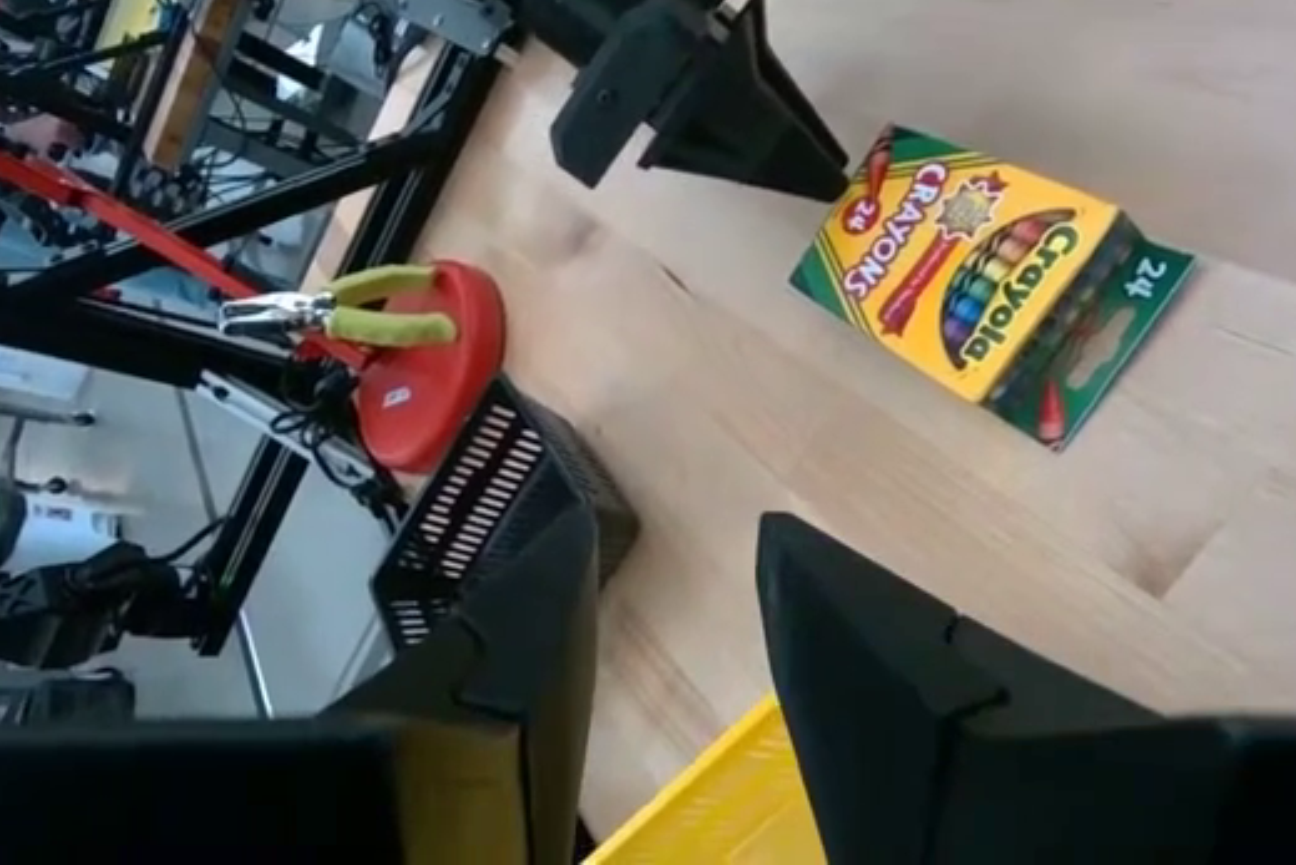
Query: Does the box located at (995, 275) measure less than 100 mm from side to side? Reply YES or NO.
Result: YES
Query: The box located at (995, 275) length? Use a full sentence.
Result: The longest visible dimension of the box located at (995, 275) is 114 mm.
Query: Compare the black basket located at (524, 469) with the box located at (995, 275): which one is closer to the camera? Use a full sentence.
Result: The nearer to the camera, of the black basket located at (524, 469) and the box located at (995, 275), is the box.
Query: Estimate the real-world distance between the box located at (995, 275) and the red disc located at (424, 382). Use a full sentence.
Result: The Euclidean distance from the box located at (995, 275) to the red disc located at (424, 382) measures 361 mm.
